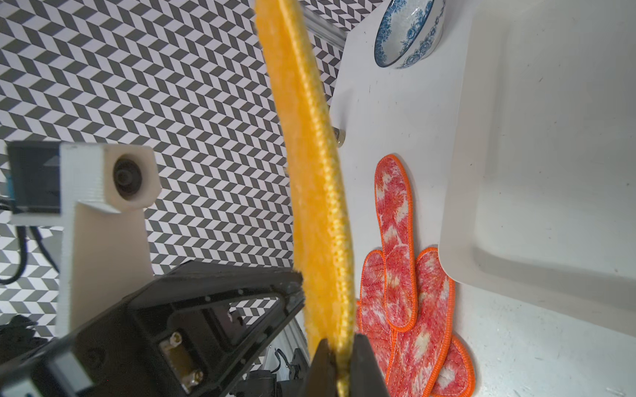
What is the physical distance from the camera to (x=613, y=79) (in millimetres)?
172

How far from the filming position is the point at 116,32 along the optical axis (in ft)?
1.674

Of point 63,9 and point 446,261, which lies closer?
point 446,261

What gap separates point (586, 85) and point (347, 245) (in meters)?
0.245

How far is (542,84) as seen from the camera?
0.698 feet

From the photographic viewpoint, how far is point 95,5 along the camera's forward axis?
1.613 ft

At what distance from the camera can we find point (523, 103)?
22.3cm

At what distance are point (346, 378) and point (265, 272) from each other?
68 mm

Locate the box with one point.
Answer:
(568, 126)

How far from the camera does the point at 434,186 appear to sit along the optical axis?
0.976 ft

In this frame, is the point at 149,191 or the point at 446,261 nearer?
the point at 149,191

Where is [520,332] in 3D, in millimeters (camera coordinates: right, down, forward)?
(167, 103, 196)

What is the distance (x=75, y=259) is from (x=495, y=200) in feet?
0.981

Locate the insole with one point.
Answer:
[315,163]

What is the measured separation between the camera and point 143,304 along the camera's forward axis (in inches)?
4.57

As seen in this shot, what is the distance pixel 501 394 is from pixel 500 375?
14mm

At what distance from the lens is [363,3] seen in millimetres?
554

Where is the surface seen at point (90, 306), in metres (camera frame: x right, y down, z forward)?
(-0.101, 0.045, 0.112)

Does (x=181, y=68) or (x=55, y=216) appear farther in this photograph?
(x=181, y=68)
